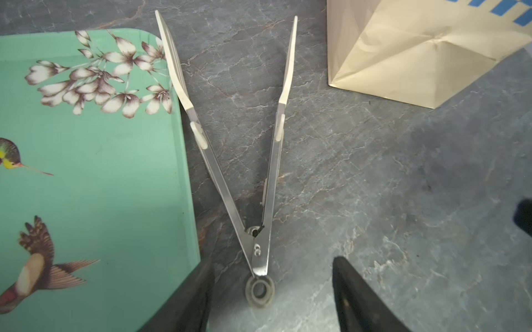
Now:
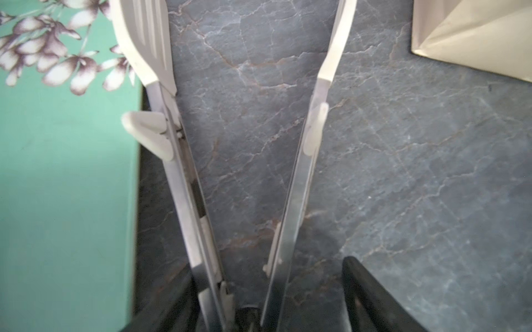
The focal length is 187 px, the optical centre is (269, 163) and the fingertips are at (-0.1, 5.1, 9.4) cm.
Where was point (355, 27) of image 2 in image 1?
[297, 72]
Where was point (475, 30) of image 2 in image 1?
[354, 75]
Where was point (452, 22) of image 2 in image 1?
[342, 71]
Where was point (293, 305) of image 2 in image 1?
[280, 223]
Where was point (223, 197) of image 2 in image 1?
[233, 171]
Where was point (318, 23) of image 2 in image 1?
[276, 69]
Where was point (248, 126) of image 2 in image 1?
[243, 130]
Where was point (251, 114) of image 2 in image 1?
[243, 123]
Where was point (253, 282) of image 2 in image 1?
[256, 214]
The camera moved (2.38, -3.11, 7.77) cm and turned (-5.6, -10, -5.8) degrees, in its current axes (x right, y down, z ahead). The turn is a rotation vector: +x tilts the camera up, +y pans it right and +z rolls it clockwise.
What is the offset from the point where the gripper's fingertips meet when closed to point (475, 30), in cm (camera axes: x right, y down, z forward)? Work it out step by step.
Match in image 1: (354, 75)
Lens distortion: small
With the camera's turn undone = (354, 75) rotated by (5.6, 10, 5.8) degrees = (415, 52)
Parallax in x = 415 - 475 = -60 px
Pixels from centre = 415 - 269 = 146 px
Depth = (focal length * move right - pixels from centre * move ahead) / parallax = (187 * 2.38 - 146 * 7.77) / (-60) = (445.06 - 1134.42) / (-60) = -689.36 / (-60) = 11.5 cm
Right of the camera ~ 12.7 cm
Down from the camera ~ -7.8 cm
From the fingertips = (right, down, depth) - fingertips = (12.7, -7.8, 11.5) - (-0.1, 5.1, 9.4) = (12.8, -12.9, 2.1) cm
Is that point where the fingertips would close? no
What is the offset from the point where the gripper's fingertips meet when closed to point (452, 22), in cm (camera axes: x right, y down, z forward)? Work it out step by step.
Match in image 1: (342, 71)
Lens distortion: small
With the camera's turn undone = (342, 71) rotated by (5.6, 10, 5.8) degrees = (400, 47)
Parallax in x = 400 - 452 = -52 px
Pixels from centre = 400 - 269 = 131 px
Depth = (focal length * move right - pixels from centre * move ahead) / parallax = (187 * 2.38 - 131 * 7.77) / (-52) = (445.06 - 1017.87) / (-52) = -572.81 / (-52) = 11.0 cm
Right of the camera ~ 10.8 cm
Down from the camera ~ -7.8 cm
From the fingertips = (right, down, depth) - fingertips = (10.8, -7.8, 11.0) - (-0.1, 5.1, 9.4) = (10.9, -12.9, 1.6) cm
Is that point where the fingertips would close? no
